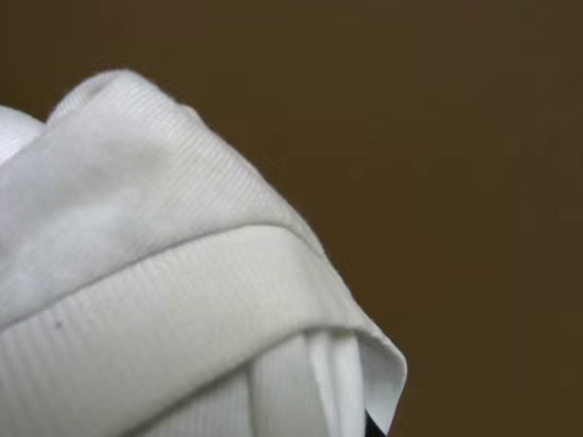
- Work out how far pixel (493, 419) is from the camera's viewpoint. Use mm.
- 356 millimetres
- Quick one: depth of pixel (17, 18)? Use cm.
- 26.0 centimetres
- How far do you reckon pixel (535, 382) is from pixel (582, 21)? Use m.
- 0.286 metres
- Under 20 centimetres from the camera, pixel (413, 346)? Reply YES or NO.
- NO
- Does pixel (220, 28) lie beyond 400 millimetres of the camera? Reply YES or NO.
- NO
